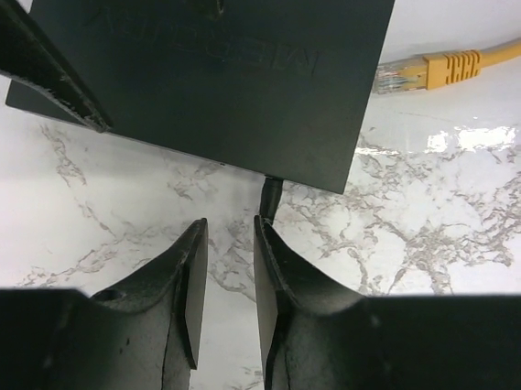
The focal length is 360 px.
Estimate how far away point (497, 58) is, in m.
0.155
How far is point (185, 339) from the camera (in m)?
0.088
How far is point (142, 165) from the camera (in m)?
0.184
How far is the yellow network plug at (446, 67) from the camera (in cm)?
15.6
